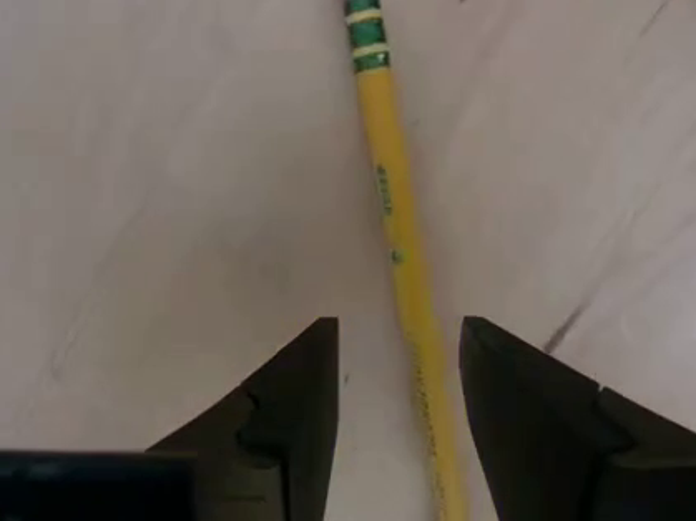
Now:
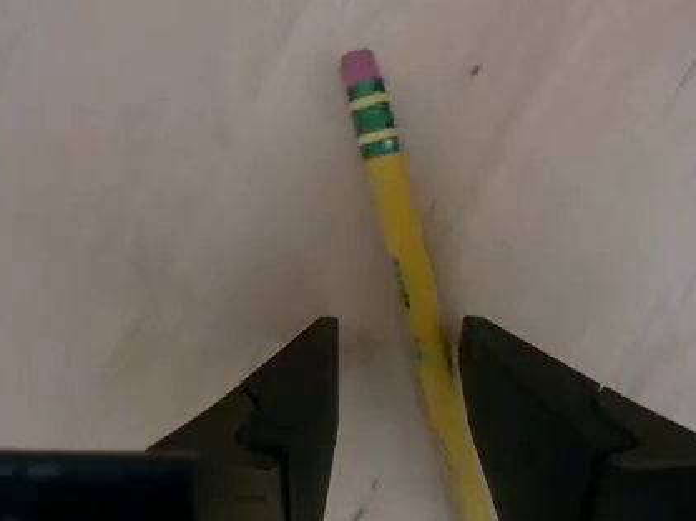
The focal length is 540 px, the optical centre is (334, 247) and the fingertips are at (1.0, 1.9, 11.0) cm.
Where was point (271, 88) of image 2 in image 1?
[271, 0]
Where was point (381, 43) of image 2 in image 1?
out of view
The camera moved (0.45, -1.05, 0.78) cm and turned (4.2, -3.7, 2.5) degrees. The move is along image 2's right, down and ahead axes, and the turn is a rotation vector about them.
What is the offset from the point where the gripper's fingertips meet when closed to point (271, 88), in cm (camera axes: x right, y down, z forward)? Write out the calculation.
In image 1: (271, 0)
Lens distortion: small
Without the rotation = (271, 0) rotated by (-4.2, 3.7, -2.5) degrees = (298, 50)
Disparity in y = 50 - 88 = -38 px
Pixels from centre = 50 - 247 = -197 px
Depth = (focal length × move down - pixels from centre × move ahead) / disparity = (540 × (-1.05) - (-197) × 0.78) / (-38) = (-567 - (-153.66)) / (-38) = -413.34 / (-38) = 10.9 cm
Right of the camera = (x - centre x) × depth / focal length = (271 - 334) × 10.9 / 540 = -1.3 cm
Down from the camera = (y - centre y) × depth / focal length = (88 - 247) × 10.9 / 540 = -3.2 cm
From the fingertips = (right, down, depth) - fingertips = (-1.3, -3.2, 10.9) - (1.0, 1.9, 11.0) = (-2.3, -5.1, -0.1) cm
If I closed now, would that point be between the fingertips? no
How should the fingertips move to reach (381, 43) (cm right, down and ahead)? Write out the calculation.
In image 1: out of view, so can't triangulate
Depth ≈ 10.4 cm
Right of the camera = (x - centre x) × depth / focal length = (381 - 334) × 10.4 / 540 = 0.9 cm
Down from the camera = (y - centre y) × depth / focal length = (43 - 247) × 10.4 / 540 = -3.9 cm
From the fingertips = (right, down, depth) - fingertips = (0.9, -3.9, 10.4) - (1.0, 1.9, 11.0) = (-0.1, -5.8, -0.6) cm
If I closed now, would that point be between the fingertips? no
